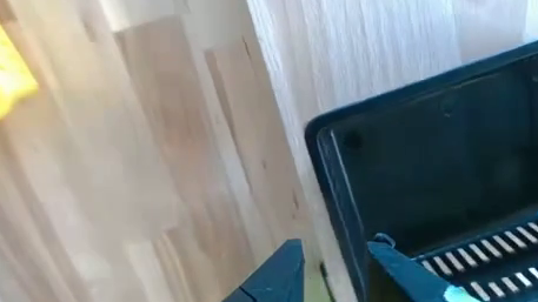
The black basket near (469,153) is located 130 millimetres from the end effector's fingertips.
